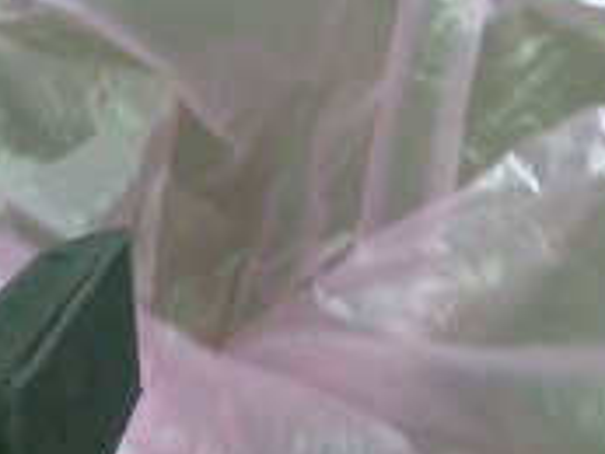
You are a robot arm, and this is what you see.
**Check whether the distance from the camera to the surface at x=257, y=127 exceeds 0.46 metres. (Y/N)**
N

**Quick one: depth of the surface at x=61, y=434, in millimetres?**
Approx. 75 millimetres

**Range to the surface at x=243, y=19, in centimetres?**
Approx. 19.9 centimetres

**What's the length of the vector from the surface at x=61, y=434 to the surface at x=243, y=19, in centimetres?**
Approx. 14.5 centimetres

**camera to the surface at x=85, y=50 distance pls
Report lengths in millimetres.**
Approx. 196 millimetres

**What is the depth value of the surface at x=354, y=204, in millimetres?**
Approx. 226 millimetres

